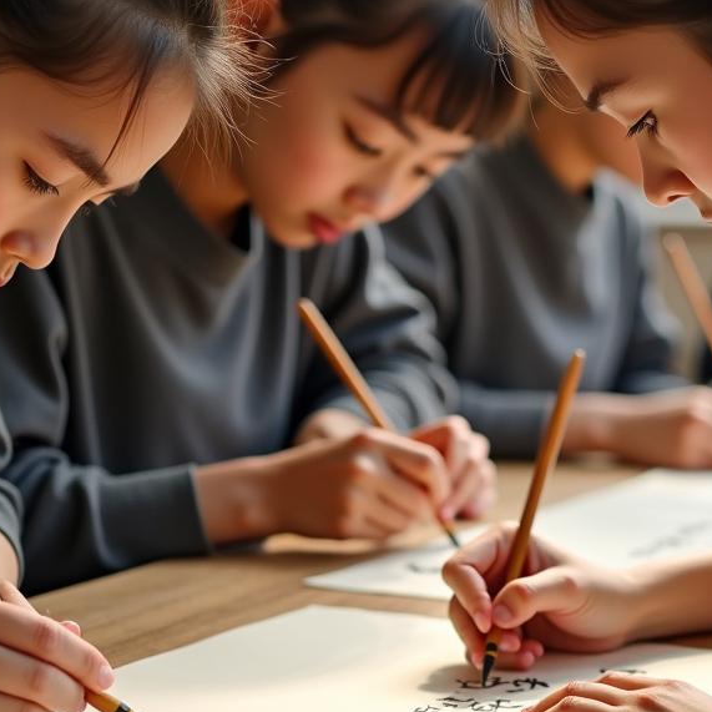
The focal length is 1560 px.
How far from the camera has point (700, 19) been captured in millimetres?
688

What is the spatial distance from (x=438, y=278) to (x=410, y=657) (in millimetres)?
938

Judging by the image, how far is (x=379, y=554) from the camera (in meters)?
1.08

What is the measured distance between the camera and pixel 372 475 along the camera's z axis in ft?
3.55

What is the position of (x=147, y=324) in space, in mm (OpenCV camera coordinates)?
(-164, -24, 1235)

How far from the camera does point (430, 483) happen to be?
1.09 meters

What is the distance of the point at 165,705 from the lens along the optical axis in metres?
0.71

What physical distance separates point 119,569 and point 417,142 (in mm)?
390

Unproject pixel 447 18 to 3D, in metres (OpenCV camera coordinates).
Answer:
(0.07, -0.25, 1.17)

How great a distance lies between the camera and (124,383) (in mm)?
1241

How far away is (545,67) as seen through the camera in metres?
0.98

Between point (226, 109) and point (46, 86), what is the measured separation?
7.3 inches

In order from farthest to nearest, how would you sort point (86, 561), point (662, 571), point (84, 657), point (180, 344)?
point (180, 344) → point (86, 561) → point (662, 571) → point (84, 657)

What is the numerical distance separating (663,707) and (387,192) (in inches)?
25.7

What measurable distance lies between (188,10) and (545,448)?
0.33 m

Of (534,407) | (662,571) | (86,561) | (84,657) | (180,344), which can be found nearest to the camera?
(84,657)

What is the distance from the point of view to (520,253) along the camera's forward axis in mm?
1778

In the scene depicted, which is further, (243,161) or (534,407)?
(534,407)

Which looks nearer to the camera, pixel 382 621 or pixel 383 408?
pixel 382 621

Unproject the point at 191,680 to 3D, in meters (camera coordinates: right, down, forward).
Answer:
(-0.08, 0.16, 0.76)

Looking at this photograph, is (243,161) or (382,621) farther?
(243,161)

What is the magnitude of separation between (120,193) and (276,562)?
13.7 inches

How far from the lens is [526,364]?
176 cm
